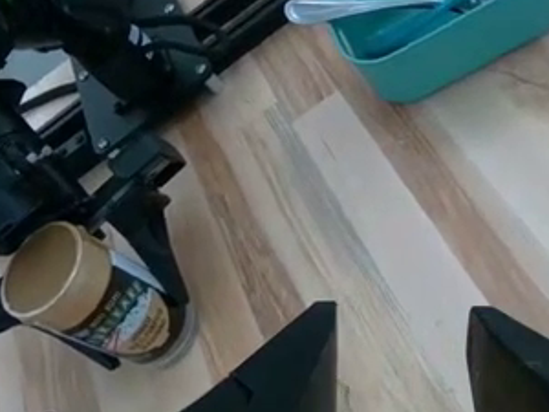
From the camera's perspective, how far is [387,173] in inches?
15.65

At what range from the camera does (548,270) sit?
1.019 ft

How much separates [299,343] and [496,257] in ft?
0.905

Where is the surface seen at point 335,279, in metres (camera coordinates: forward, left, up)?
(0.379, -0.040, -0.047)

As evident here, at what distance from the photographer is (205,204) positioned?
472mm

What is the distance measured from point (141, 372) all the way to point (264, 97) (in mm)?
232

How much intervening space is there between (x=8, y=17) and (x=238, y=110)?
6.92 inches

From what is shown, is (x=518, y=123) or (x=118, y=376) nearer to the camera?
(x=518, y=123)

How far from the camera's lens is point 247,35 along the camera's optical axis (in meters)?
0.527

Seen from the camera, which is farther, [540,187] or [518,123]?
[518,123]

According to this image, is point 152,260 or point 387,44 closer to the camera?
point 152,260

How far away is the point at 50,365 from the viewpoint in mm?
475

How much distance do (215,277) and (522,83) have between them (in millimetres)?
249

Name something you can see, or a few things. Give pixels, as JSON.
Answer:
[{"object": "teal tray", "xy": [469, 6]}]

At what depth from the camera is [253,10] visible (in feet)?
1.731

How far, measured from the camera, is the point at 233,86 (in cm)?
52.1

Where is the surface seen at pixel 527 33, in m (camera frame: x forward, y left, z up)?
(0.377, -0.167, 0.114)

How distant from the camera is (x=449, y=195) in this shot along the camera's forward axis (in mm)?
365
